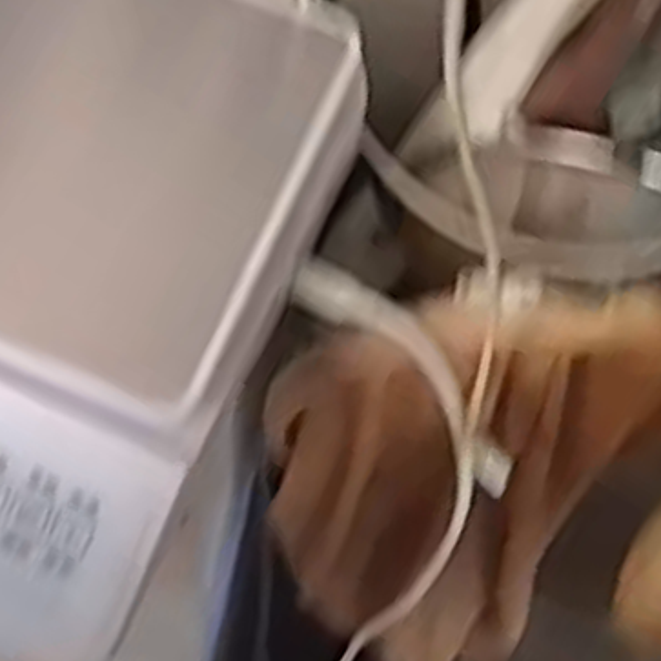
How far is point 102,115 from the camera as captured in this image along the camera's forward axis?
82.9cm

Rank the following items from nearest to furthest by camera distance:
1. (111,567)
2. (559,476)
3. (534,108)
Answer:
(111,567)
(534,108)
(559,476)

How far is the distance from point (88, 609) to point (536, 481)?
0.206 m

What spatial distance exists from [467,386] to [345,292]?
0.051m

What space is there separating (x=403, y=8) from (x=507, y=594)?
0.878 ft

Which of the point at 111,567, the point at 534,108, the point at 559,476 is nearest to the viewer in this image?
the point at 111,567

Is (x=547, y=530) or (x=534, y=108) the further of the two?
(x=547, y=530)

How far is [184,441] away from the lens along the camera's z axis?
1.261 ft

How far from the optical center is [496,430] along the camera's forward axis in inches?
20.13

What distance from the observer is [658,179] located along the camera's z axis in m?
0.499

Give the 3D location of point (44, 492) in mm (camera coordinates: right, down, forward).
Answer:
(-85, 48, 388)

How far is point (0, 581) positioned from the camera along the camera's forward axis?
0.393 m

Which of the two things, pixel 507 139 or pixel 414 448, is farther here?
pixel 414 448

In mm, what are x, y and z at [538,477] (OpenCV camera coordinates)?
(81, 58, 525)

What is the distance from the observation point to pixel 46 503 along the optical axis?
38.8 centimetres

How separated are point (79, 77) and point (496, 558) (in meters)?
0.401

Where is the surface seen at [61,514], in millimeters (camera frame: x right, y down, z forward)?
(-80, 55, 387)

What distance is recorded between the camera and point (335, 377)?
485mm

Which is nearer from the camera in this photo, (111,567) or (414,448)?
(111,567)

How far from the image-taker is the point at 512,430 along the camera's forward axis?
51.2cm

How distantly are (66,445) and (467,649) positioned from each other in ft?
0.982

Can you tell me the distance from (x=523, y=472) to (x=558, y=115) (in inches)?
5.76

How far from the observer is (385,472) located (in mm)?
580
